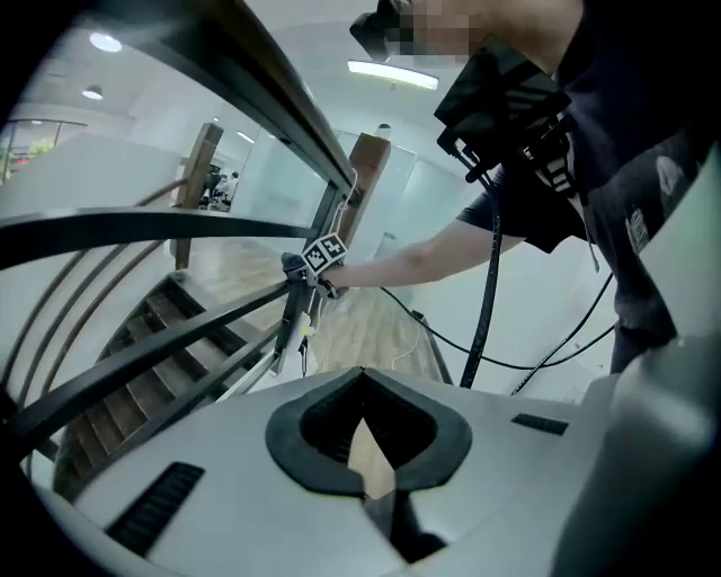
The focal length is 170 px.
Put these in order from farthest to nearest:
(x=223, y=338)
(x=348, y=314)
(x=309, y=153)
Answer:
1. (x=348, y=314)
2. (x=223, y=338)
3. (x=309, y=153)

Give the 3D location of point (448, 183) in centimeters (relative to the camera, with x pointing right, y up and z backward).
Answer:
(127.1, 153.3, -211.6)

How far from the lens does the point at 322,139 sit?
26.4 centimetres

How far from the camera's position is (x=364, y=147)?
0.60 m

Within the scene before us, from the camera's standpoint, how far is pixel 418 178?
6.988 ft

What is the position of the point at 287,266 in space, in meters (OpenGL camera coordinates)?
(-0.222, 0.062, -0.481)

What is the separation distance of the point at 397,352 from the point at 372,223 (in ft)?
5.61

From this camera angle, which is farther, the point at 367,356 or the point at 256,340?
the point at 367,356

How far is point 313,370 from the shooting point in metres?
0.87

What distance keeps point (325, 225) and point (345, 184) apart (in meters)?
0.15

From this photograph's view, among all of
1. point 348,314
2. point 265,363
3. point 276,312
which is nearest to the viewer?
point 265,363

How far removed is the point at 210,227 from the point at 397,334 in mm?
1918

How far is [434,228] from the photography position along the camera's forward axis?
7.537 ft

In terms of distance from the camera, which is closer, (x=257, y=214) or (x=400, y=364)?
(x=400, y=364)

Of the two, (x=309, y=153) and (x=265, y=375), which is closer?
(x=309, y=153)

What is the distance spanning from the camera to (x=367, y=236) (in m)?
2.36

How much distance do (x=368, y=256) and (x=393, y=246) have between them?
0.39 metres

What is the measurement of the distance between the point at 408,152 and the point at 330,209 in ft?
7.88

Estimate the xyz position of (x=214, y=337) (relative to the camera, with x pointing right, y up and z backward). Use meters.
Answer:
(-0.995, -0.340, -0.909)

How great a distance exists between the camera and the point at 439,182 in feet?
6.97

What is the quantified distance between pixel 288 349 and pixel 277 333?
13.6 centimetres

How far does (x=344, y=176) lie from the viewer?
454 mm

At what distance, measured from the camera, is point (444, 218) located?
225.5 cm
